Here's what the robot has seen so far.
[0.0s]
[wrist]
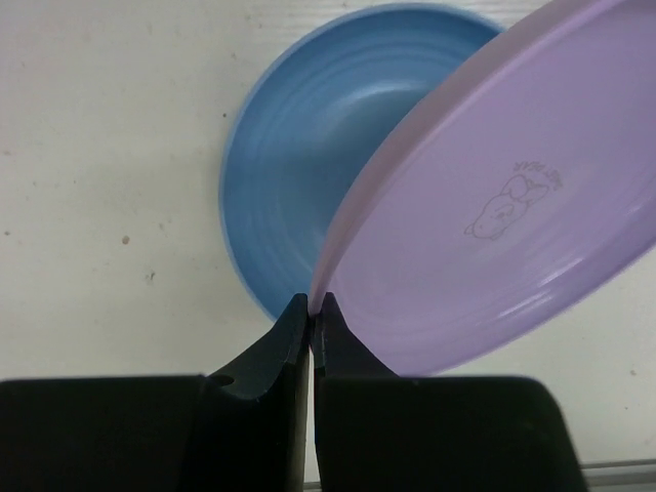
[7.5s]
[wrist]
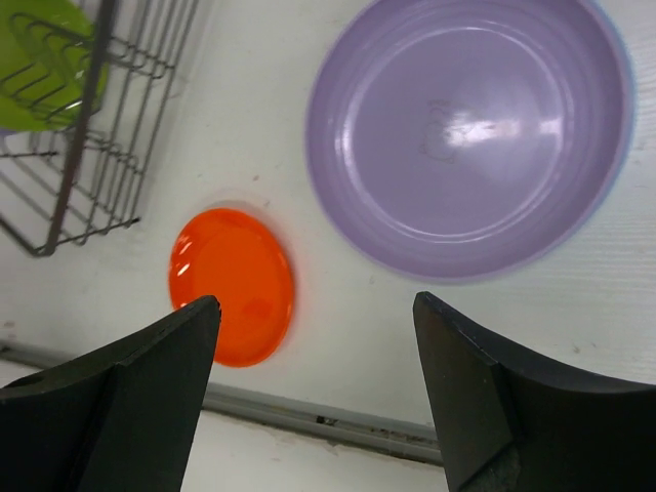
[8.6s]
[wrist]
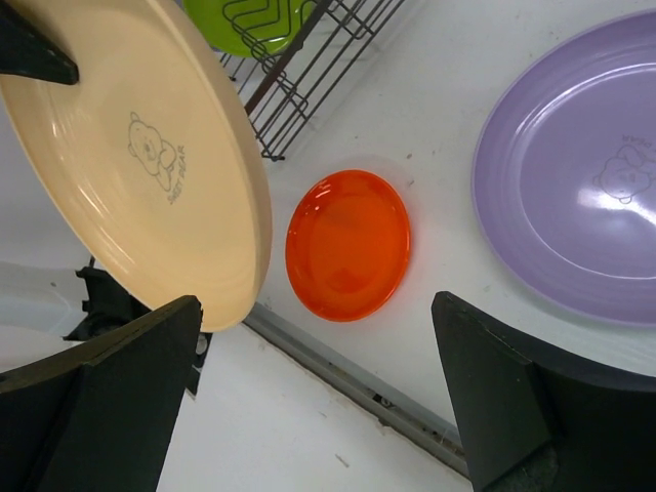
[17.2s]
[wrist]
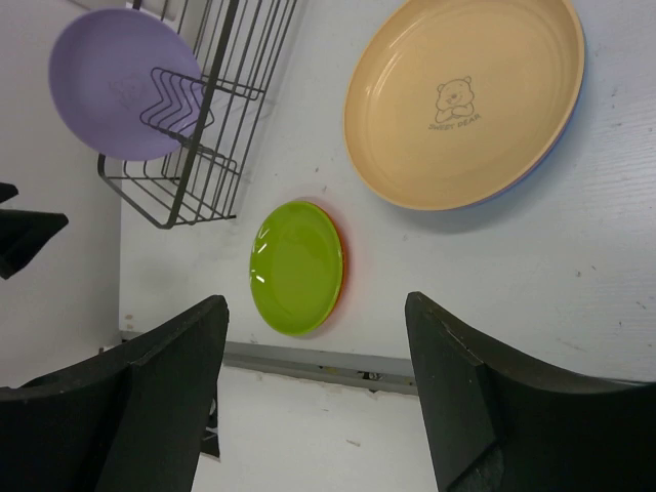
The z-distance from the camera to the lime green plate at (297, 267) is 47.1 cm.
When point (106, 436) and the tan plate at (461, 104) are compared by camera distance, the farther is the tan plate at (461, 104).
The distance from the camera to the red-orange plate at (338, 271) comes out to 41.9 cm.
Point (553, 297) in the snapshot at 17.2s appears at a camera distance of 30.5 cm.
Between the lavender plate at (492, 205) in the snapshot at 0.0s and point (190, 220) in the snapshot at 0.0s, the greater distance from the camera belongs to point (190, 220) in the snapshot at 0.0s.
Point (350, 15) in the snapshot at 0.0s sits 19.7 cm from the camera.
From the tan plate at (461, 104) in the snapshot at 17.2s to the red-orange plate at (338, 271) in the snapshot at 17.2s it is 19.4 cm.
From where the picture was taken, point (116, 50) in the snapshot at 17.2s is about 53.4 cm away.
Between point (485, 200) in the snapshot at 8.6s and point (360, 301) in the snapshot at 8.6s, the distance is 15.0 cm.
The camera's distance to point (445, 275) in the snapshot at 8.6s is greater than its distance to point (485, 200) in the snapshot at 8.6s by 4.8 cm.
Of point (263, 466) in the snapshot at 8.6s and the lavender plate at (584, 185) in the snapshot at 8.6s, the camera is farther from point (263, 466) in the snapshot at 8.6s.
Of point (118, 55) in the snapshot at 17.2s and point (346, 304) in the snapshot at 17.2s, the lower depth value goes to point (346, 304) in the snapshot at 17.2s.
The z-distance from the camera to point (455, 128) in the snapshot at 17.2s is 34.0 cm.
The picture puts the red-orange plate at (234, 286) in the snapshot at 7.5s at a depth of 38.9 cm.
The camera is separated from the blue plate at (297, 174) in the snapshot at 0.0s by 22.7 cm.
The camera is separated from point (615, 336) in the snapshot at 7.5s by 25.3 cm.
